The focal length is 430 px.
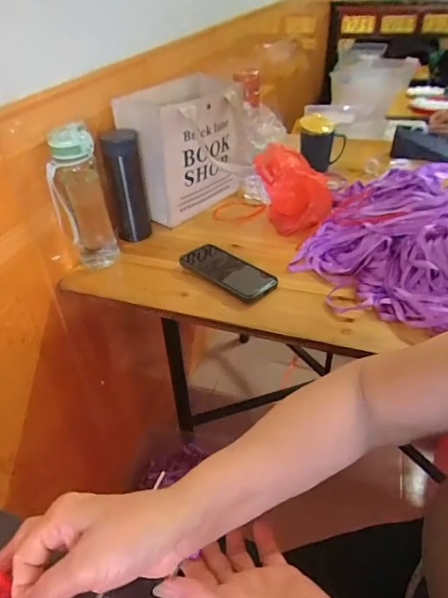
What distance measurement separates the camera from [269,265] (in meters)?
0.756

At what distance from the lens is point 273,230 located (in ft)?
2.780

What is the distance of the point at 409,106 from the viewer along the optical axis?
8.030 ft

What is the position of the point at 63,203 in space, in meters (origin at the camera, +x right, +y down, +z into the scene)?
(-0.253, -0.150, 0.683)

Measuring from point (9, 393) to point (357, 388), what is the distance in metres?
0.536

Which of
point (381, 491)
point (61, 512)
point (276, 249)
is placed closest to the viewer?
point (61, 512)

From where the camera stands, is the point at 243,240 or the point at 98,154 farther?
the point at 243,240

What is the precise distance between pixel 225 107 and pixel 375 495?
2.719 ft

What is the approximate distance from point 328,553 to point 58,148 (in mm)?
671

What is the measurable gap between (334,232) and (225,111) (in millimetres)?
309

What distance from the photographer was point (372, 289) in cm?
65.6

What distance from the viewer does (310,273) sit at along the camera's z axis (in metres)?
0.715

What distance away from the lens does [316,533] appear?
0.895m

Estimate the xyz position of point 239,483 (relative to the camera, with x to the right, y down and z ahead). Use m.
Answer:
(0.012, 0.134, 0.316)

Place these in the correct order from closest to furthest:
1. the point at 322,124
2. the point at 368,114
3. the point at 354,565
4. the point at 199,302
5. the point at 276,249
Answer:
the point at 354,565
the point at 199,302
the point at 276,249
the point at 322,124
the point at 368,114

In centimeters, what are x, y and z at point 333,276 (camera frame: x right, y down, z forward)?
(17.9, -3.7, 70.8)

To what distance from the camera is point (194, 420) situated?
120.1 cm

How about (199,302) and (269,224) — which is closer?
(199,302)

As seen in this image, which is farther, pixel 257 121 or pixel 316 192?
pixel 257 121

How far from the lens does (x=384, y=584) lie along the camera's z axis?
0.518 metres

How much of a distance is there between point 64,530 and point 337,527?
775 mm

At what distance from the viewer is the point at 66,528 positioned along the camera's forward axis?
28.5 cm

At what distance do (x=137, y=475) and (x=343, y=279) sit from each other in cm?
77.3
